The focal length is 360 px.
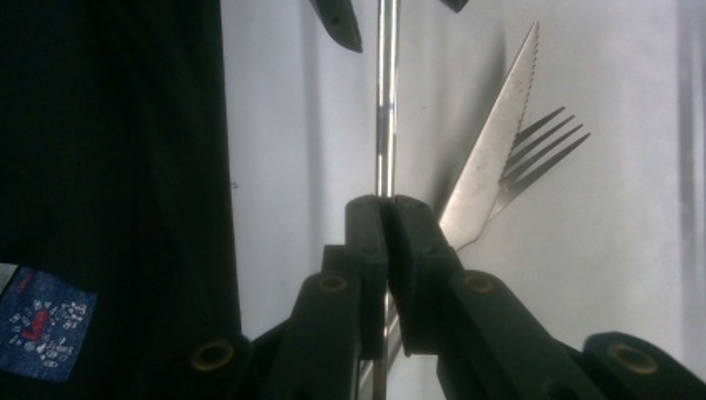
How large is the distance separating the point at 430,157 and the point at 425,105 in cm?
2.4

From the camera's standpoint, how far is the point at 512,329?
5.3 cm

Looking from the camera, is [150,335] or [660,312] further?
[150,335]

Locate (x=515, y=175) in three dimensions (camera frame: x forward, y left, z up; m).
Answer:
(0.174, -0.078, 0.012)

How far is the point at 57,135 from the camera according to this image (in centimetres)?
18.7

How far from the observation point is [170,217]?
0.21 meters

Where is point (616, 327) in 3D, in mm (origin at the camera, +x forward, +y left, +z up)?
(180, -133, -64)

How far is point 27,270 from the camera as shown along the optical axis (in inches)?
7.07

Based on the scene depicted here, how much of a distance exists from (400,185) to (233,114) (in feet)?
0.27

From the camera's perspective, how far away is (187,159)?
190mm

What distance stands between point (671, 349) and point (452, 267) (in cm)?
19.3

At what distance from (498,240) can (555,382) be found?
0.14 meters

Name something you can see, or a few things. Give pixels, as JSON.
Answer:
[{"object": "thin shiny metal stick", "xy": [383, 107]}]

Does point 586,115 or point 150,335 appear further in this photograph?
point 150,335

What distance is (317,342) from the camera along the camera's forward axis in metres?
0.05

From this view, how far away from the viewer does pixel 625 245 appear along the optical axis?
17.9cm

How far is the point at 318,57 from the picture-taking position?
166 mm
